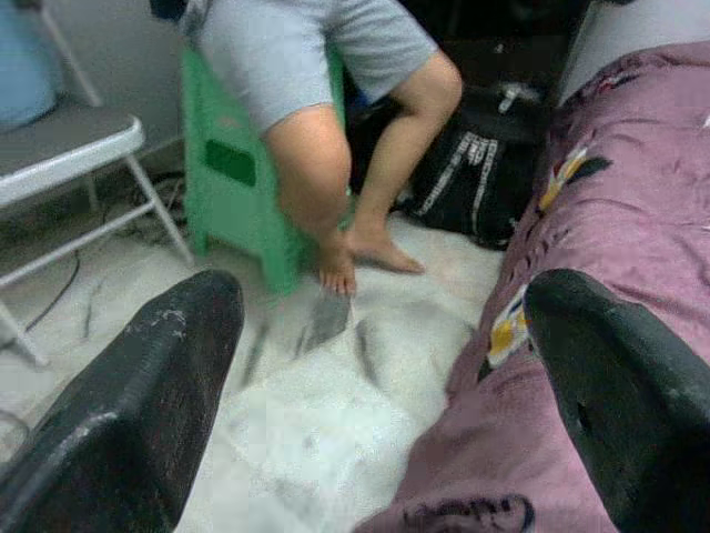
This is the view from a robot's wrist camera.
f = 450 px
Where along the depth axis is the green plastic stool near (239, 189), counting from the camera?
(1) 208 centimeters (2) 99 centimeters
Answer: 2
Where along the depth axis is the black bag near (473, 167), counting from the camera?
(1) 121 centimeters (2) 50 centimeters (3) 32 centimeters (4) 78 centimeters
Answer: 1
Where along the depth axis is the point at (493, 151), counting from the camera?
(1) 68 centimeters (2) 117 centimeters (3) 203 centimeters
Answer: 2
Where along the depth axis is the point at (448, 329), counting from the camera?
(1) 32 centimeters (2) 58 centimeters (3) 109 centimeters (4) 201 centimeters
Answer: 3
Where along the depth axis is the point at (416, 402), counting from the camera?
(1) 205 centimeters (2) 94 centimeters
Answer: 2
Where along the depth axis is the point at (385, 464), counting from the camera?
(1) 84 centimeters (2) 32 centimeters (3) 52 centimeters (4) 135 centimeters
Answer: 1
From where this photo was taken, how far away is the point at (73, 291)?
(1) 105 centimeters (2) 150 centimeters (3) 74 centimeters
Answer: 1
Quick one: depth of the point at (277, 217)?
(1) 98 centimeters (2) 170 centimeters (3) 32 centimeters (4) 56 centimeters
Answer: 1
